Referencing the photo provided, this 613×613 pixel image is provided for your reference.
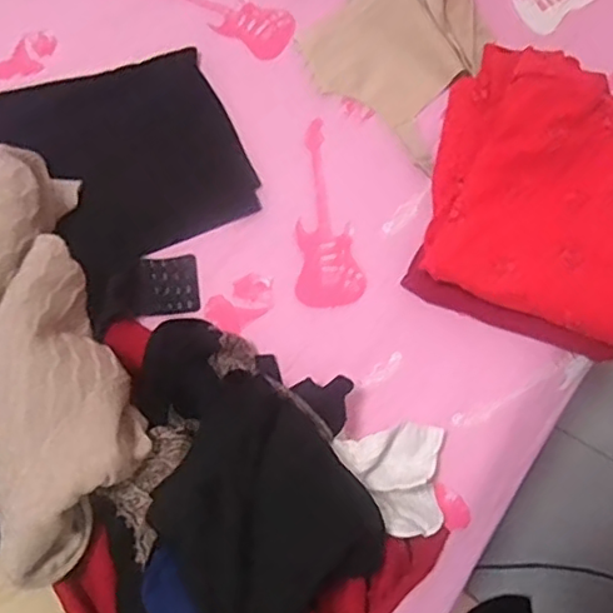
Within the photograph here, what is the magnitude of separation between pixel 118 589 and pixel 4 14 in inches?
26.44

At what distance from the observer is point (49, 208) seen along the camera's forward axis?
770mm

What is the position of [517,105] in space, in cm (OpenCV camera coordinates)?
(22.5, -21.3, 75.1)

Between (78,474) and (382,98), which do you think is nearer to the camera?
(78,474)

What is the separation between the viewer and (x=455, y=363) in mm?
765

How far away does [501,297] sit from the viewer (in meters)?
0.730

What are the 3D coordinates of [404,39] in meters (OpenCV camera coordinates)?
(0.117, -0.316, 0.849)

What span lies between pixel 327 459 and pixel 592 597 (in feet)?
2.628

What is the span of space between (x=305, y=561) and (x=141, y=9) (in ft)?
2.215

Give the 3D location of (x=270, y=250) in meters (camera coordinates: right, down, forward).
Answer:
(-0.039, -0.062, 0.806)

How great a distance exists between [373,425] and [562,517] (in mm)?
653

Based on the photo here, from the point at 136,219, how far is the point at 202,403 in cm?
26.8

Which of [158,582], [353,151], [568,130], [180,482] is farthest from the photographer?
[353,151]

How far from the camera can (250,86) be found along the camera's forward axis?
34.06 inches

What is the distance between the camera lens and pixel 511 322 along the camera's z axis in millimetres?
780

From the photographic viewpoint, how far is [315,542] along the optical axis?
567 millimetres

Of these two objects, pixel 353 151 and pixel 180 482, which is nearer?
pixel 180 482

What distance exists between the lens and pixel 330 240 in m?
0.804

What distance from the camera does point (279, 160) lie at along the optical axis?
83.7 centimetres

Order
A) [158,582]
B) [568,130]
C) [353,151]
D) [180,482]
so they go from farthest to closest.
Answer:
[353,151]
[568,130]
[180,482]
[158,582]

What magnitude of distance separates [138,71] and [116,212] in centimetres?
16.5

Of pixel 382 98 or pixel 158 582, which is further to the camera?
pixel 382 98

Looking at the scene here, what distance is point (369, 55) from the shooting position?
85.9 cm
